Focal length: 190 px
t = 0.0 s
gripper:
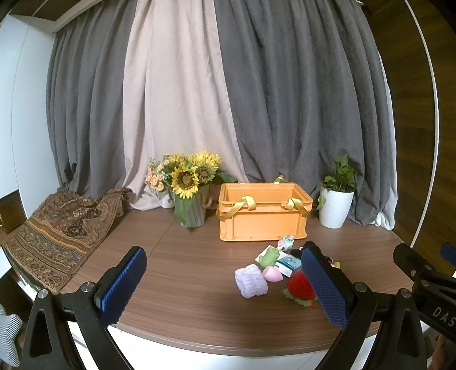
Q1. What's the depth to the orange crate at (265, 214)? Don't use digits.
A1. five hundred fifty-two millimetres

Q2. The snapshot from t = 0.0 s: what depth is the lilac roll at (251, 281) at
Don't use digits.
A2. three hundred sixty-four millimetres

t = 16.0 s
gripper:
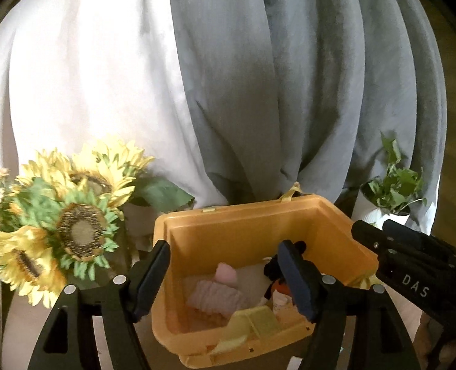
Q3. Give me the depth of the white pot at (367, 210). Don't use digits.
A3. two hundred ninety-one millimetres

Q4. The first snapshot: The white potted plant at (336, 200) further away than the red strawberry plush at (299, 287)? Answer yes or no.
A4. yes

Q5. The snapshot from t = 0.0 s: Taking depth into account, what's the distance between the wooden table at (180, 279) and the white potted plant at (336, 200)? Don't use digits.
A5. five hundred sixty-two millimetres

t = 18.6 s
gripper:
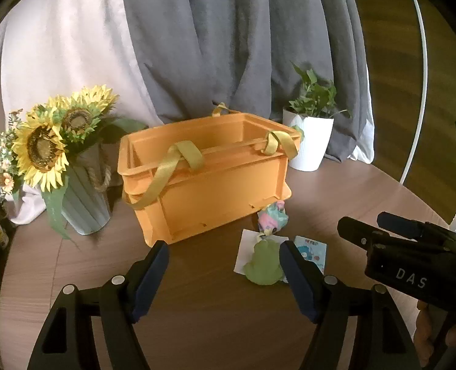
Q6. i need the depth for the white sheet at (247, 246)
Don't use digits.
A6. two hundred seventy-two millimetres

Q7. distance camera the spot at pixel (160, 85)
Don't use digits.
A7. four hundred ten millimetres

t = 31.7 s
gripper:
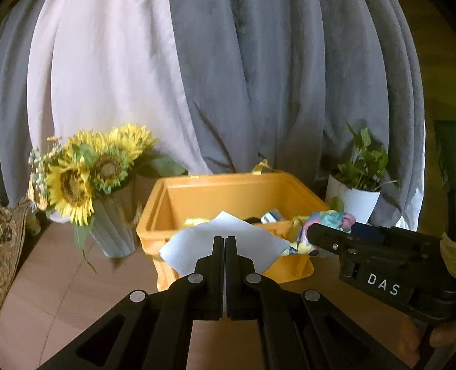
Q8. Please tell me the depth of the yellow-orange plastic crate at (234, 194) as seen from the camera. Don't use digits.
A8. three hundred ninety-five millimetres

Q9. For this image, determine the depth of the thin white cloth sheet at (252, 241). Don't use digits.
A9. one hundred forty-five millimetres

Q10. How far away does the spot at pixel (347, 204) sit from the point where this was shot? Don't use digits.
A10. three hundred thirty-eight millimetres

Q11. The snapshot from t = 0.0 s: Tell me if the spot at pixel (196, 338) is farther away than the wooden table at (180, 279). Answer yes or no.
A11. no

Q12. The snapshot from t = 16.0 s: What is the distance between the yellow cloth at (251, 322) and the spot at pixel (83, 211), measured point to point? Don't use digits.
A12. one hundred sixty millimetres

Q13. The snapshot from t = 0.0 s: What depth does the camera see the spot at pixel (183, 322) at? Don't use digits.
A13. two hundred ninety-six millimetres

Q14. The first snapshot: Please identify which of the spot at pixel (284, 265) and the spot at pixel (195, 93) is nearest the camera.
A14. the spot at pixel (284, 265)

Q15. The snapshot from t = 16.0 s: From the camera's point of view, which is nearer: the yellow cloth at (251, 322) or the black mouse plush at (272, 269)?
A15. the yellow cloth

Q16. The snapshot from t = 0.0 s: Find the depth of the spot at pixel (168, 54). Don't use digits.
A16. five hundred ninety millimetres

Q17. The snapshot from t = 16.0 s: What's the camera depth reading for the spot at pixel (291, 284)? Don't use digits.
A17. eighty-five millimetres

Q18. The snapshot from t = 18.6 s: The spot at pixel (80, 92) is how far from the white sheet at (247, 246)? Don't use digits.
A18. three hundred ninety-five millimetres

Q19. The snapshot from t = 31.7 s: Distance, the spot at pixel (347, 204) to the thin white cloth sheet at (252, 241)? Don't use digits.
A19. three hundred two millimetres

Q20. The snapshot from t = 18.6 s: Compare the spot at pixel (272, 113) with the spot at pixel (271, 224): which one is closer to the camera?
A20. the spot at pixel (271, 224)

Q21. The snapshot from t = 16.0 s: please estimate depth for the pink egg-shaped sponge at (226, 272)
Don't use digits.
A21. two hundred seventy-nine millimetres

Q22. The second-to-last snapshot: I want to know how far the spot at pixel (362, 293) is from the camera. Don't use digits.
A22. sixty-one millimetres

